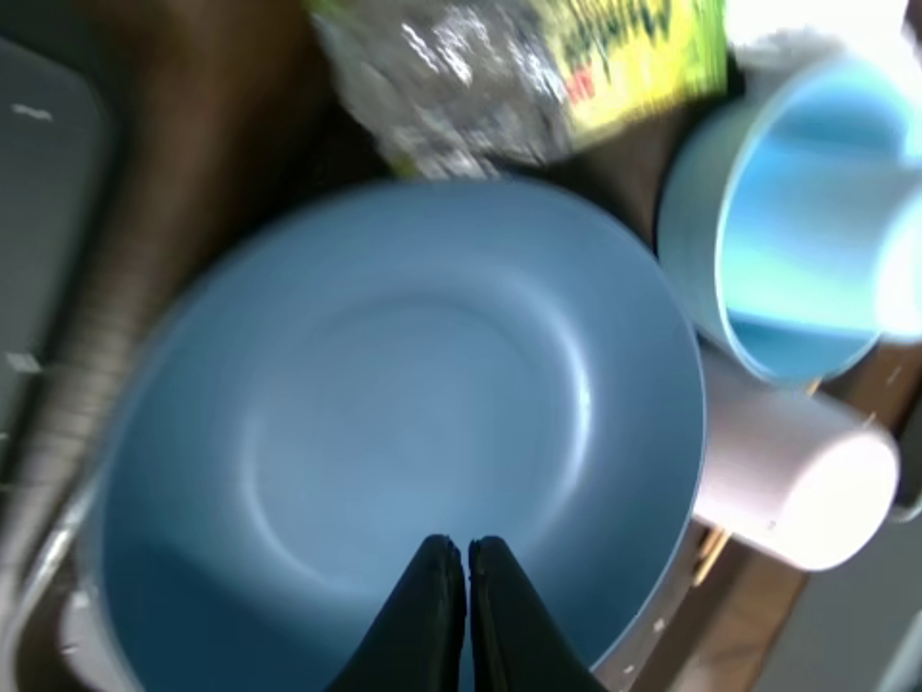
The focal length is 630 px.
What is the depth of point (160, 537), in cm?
18.9
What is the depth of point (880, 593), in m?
0.343
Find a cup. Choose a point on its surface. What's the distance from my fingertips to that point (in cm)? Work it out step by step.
Where the fingertips would meet: at (451, 568), depth ≈ 9.5 cm
Cup: at (861, 231), depth ≈ 20.1 cm
Ahead = object depth - fingertip depth = 20.1 - 9.5 = 10.6 cm
Right of the fingertips ≈ 13.2 cm
Down from the fingertips ≈ -7.1 cm
Distance = sqrt(ahead^2 + right^2 + down^2) = sqrt(10.6^2 + 13.2^2 + (-7.1)^2) = 18.4 cm
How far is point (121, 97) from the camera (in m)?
0.170
